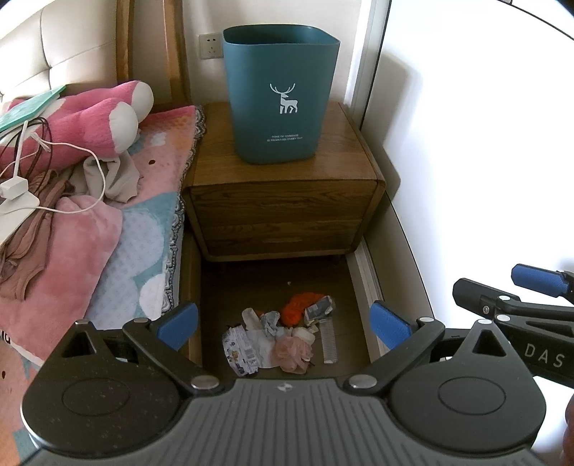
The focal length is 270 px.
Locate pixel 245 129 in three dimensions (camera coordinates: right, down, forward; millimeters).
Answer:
(-82, -231, 520)

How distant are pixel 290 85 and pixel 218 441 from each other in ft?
1.68

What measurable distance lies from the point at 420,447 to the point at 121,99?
69.7cm

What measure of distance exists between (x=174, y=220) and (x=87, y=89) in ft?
1.60

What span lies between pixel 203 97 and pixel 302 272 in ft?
2.38

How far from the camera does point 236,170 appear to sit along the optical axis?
0.60m

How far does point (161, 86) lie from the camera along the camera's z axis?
23.47 inches

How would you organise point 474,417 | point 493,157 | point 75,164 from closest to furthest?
1. point 474,417
2. point 493,157
3. point 75,164

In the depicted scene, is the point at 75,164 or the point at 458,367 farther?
the point at 75,164

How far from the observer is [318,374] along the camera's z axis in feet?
2.59

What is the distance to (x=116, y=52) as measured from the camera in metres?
0.47

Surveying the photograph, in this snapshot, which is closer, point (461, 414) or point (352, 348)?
point (461, 414)

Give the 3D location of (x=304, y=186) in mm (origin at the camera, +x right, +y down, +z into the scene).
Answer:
(46, -125, 624)

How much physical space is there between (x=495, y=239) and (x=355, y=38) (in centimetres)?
71.6

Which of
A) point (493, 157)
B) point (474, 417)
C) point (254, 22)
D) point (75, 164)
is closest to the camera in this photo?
point (474, 417)

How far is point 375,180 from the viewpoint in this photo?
0.62 m

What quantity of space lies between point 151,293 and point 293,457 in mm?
460

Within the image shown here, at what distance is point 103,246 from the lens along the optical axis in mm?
395

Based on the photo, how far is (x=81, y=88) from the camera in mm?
477

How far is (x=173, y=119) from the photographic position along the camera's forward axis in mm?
653

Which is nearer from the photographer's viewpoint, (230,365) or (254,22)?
(254,22)

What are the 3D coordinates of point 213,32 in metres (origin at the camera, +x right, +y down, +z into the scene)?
(-0.210, -0.608, 0.578)

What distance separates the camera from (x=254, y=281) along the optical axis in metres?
0.96
